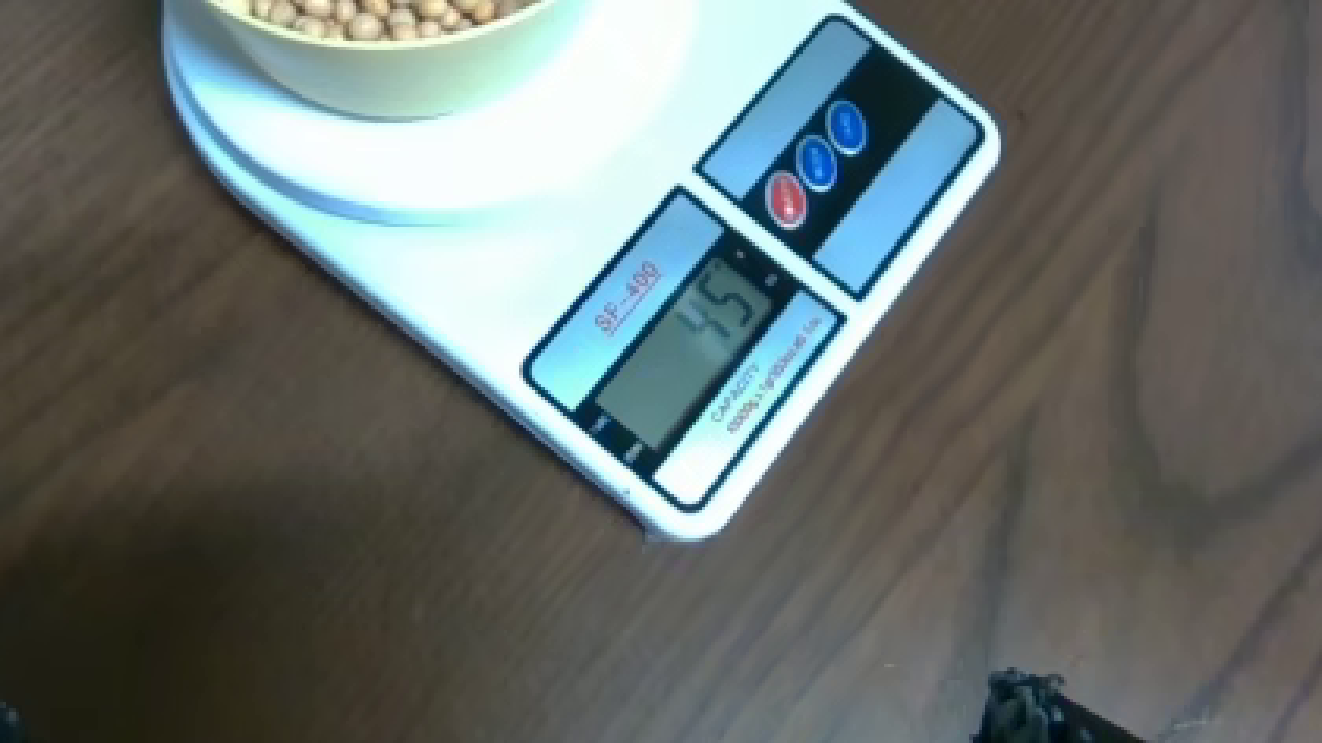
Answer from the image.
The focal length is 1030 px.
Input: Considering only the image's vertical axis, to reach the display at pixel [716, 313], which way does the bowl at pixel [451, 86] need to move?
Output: Down
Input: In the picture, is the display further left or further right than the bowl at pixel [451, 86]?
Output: Right
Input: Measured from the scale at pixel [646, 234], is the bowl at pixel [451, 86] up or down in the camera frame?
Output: Up
